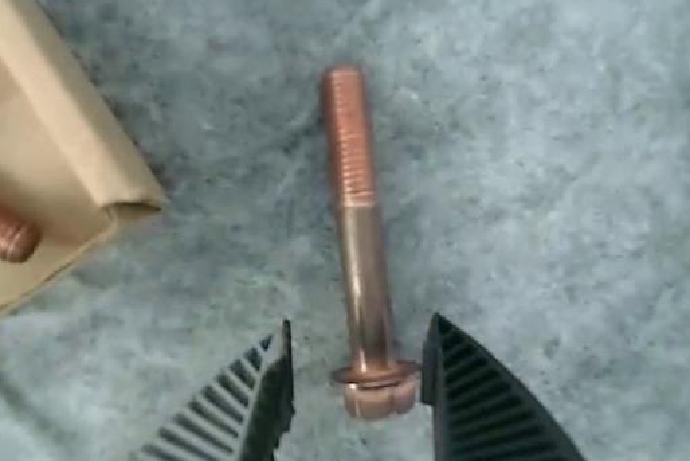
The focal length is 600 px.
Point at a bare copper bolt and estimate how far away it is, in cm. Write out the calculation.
Pixel: (377, 382)
Edges: (364, 85), (377, 418)
Span in pixels = sqrt((377 - 364)^2 + (418 - 85)^2) = 333 px
Actual span ≈ 7.1 cm
Depth = focal length * actual span / span in pixels = 600 * 7.1 / 333 = 12.8 cm
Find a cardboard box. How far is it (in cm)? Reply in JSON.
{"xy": [35, 140], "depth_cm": 13.1}
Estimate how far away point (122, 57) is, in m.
0.131
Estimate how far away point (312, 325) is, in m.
0.137
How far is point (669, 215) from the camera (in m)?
0.136
